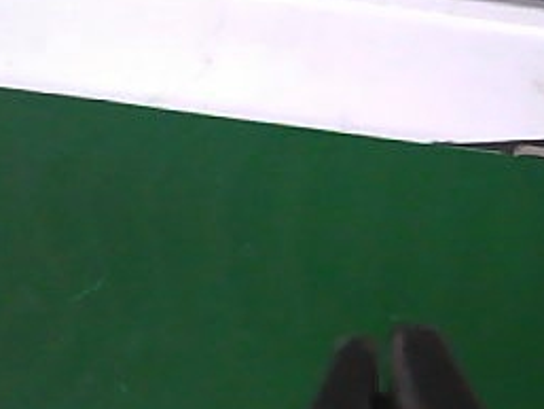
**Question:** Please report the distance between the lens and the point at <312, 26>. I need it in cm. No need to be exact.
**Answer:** 54 cm

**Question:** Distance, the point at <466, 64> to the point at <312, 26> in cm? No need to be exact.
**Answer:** 8 cm

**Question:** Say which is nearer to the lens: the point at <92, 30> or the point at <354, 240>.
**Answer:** The point at <354, 240>

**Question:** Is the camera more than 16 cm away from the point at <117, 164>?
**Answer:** Yep

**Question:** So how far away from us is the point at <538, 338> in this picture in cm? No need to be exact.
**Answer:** 34 cm

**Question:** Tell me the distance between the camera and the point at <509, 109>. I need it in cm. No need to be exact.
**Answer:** 50 cm

